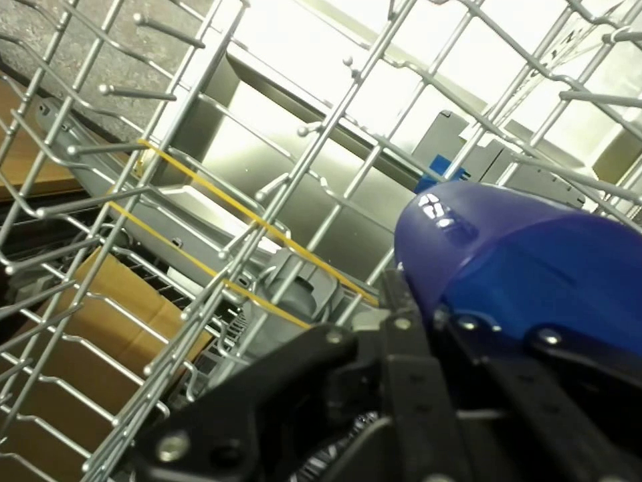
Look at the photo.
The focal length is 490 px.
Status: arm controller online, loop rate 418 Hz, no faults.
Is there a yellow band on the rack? Yes, a yellow band is stretched across the wires.
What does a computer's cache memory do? It keeps frequently used data close to the processor so it can be accessed quickly.
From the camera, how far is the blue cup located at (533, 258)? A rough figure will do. Roughly 13 cm.
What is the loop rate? 418 Hz
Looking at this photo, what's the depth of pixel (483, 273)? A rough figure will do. Roughly 13 cm.
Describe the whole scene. A black gripper holds a smooth, shiny blue-purple object over a grey wire rack with upright prongs, which looks like a dishwasher rack. A yellow band is stretched across the wires. Shiny metal panels and brown cardboard-like surfaces are visible beneath the rack.
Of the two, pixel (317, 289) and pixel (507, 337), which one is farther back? Pixel (317, 289).
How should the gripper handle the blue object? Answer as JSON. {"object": "smooth blue object", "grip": "firm but gentle", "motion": "slow", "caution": "avoid knocking it against the rack prongs"}
